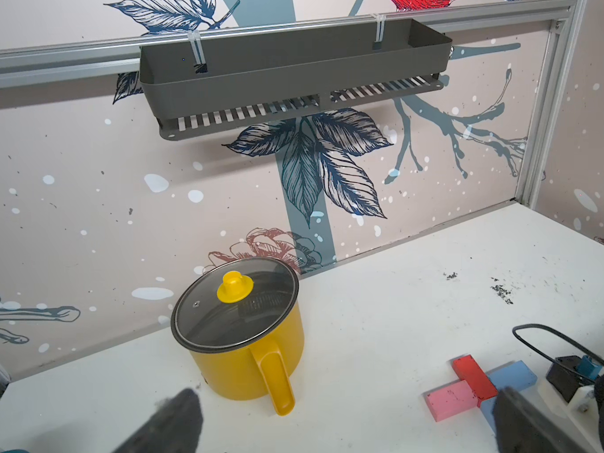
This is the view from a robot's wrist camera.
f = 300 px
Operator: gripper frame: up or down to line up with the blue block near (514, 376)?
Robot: down
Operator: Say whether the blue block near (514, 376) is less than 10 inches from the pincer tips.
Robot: no
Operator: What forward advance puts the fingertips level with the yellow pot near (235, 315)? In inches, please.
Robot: 9.3 inches
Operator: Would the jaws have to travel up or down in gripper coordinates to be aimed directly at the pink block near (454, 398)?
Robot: down
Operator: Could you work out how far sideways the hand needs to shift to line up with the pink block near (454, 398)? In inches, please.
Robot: right: 5.7 inches
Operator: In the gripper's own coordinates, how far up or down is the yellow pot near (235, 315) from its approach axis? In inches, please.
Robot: down: 7.0 inches
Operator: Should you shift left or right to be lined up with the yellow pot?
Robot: left
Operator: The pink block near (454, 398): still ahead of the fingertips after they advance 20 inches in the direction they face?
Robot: no
